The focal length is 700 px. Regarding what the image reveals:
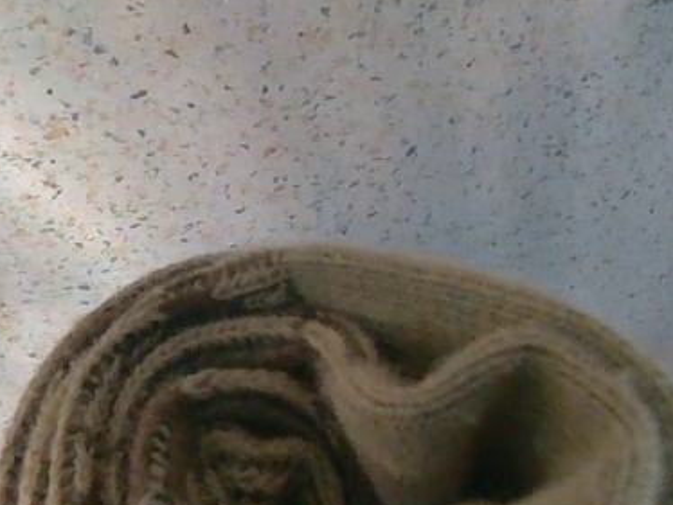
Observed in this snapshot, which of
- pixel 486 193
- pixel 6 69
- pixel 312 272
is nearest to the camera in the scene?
pixel 312 272

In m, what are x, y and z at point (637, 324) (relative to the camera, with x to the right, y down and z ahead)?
(0.180, 0.044, 0.439)

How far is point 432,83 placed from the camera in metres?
0.224

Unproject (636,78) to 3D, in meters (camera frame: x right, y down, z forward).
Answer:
(0.104, -0.061, 0.261)

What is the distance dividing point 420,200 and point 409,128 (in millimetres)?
38

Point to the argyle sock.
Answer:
[351, 498]

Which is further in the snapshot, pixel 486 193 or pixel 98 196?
pixel 486 193

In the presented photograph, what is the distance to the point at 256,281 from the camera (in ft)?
0.259

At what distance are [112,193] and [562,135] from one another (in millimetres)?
164

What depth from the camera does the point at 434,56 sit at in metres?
0.217

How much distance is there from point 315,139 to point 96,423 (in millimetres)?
163

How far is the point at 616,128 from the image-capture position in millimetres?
280

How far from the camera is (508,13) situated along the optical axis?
0.708 feet

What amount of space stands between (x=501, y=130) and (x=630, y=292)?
0.188 meters

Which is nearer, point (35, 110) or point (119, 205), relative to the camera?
point (35, 110)

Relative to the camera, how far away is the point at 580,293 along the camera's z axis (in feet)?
1.237

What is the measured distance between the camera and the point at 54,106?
177 mm

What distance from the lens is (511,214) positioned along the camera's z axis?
0.973ft
